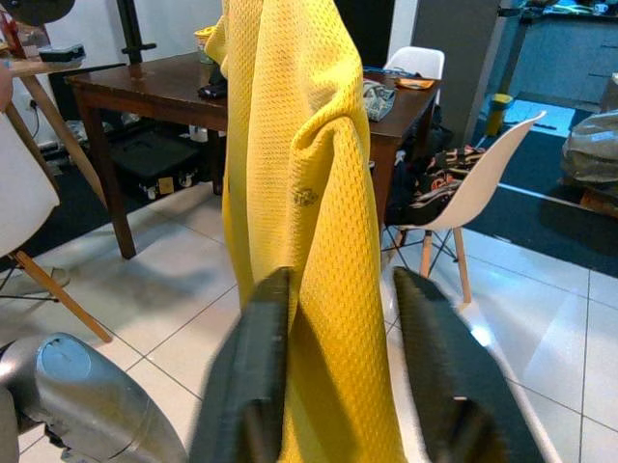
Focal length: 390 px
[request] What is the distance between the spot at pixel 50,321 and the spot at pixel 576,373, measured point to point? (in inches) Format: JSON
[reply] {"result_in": 62.1}
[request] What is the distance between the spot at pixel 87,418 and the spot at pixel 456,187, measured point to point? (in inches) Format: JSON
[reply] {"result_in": 34.6}
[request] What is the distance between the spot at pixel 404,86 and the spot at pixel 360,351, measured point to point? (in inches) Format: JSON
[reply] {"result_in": 47.9}
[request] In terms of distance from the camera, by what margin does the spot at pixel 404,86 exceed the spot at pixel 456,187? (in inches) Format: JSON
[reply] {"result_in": 8.1}
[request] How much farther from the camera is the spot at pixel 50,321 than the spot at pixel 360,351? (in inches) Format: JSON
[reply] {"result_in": 44.1}
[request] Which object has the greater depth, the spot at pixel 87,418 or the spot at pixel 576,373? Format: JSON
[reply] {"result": "spot at pixel 576,373"}
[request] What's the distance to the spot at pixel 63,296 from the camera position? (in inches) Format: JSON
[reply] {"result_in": 42.8}
